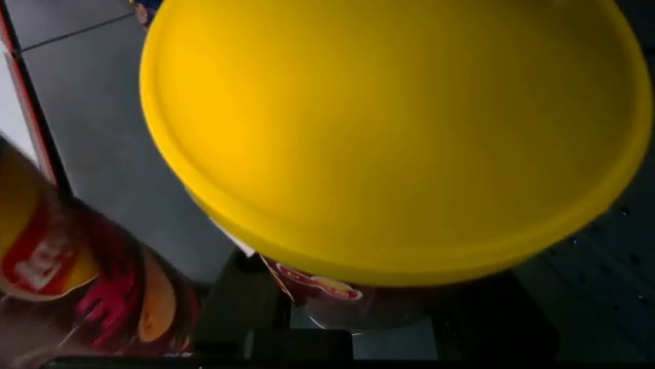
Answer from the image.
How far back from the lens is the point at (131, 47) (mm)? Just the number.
407
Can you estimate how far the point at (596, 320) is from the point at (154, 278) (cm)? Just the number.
29.1
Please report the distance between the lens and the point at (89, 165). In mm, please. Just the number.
309
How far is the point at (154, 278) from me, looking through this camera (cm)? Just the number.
16.3
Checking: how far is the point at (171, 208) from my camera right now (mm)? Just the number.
286
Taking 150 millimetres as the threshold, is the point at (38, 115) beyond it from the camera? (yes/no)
Yes
